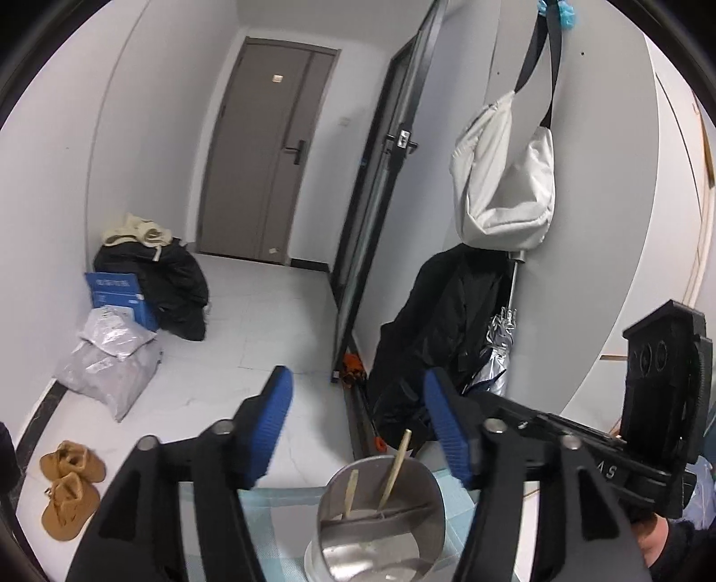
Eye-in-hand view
pixel column 134, row 205 distance from lens: 101.9 centimetres.
pixel column 561, row 391 distance from viewpoint: 33.1 centimetres.
pixel column 561, row 391 distance from pixel column 134, row 205: 176.5 centimetres.
